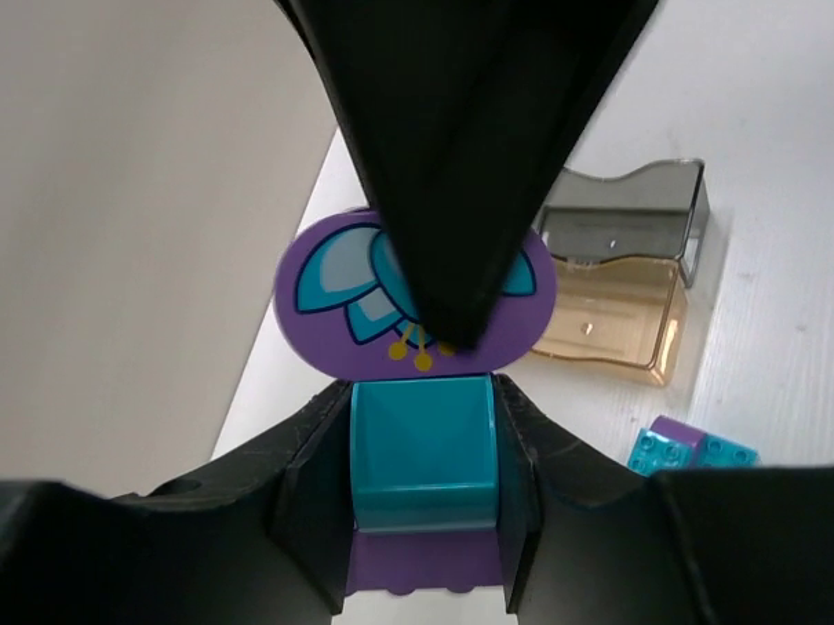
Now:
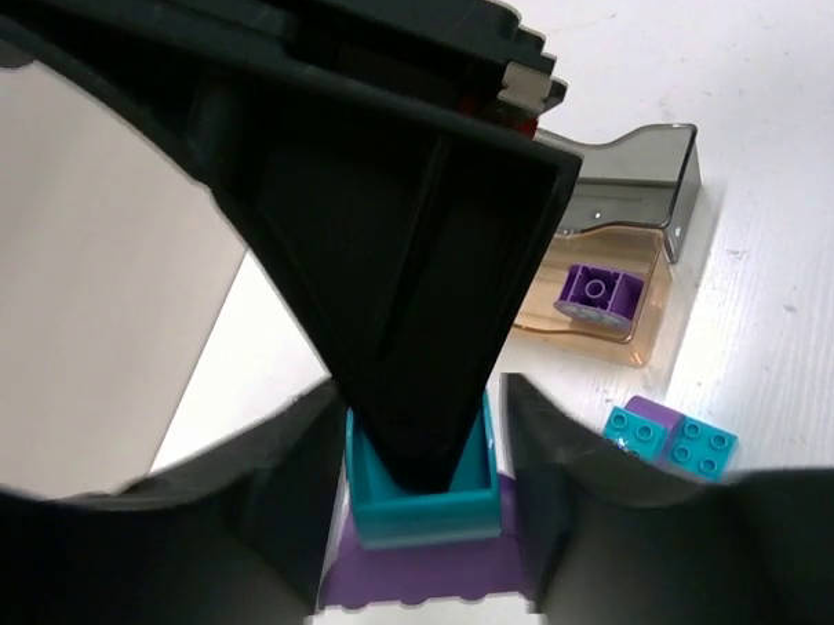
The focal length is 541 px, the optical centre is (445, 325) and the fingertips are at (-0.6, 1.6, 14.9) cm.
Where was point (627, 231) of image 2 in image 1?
[644, 262]
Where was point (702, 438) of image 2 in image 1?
[724, 454]
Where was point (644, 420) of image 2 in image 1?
[670, 439]
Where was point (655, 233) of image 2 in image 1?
[670, 264]
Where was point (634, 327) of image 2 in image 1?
[654, 350]
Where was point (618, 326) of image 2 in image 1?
[638, 350]
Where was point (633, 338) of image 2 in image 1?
[653, 360]
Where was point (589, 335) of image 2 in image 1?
[611, 361]
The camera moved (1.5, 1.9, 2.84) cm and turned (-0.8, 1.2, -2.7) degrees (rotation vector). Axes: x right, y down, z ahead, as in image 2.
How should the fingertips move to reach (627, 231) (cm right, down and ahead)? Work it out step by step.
Same point in image 1: (644, 262)
Lens distortion: small
With the camera's turn undone = (644, 262) rotated by (0.8, -1.2, 2.7) degrees = (634, 264)
Parallax in y = 264 - 231 = 33 px
Pixels from centre = 264 - 325 = -61 px
Depth = (focal length · move down - pixels from centre · move ahead) / parallax = (541 · 1.9 - (-61) · 2.84) / 33 = (1027.9 - (-173.24)) / 33 = 1201.14 / 33 = 36.4 cm
Right of the camera ≈ 12.4 cm
Down from the camera ≈ -6.3 cm
Offset = (right, down, depth) - fingertips = (12.4, -6.3, 36.4) - (-0.6, 1.6, 14.9) = (13.0, -7.9, 21.5) cm
Would closing now pinch that exact spot? no
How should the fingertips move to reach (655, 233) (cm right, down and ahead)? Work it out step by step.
Same point in image 1: (670, 264)
Lens distortion: small
With the camera's turn undone = (670, 264) rotated by (0.8, -1.2, 2.7) degrees = (660, 267)
Parallax in y = 267 - 233 = 34 px
Pixels from centre = 267 - 325 = -58 px
Depth = (focal length · move down - pixels from centre · move ahead) / parallax = (541 · 1.9 - (-58) · 2.84) / 34 = (1027.9 - (-164.72)) / 34 = 1192.62 / 34 = 35.1 cm
Right of the camera = (x - centre x) · depth / focal length = (655 - 445) · 35.1 / 541 = 13.6 cm
Down from the camera = (y - centre y) · depth / focal length = (233 - 325) · 35.1 / 541 = -6.0 cm
Offset = (right, down, depth) - fingertips = (13.6, -6.0, 35.1) - (-0.6, 1.6, 14.9) = (14.2, -7.6, 20.2) cm
Would closing now pinch that exact spot? no
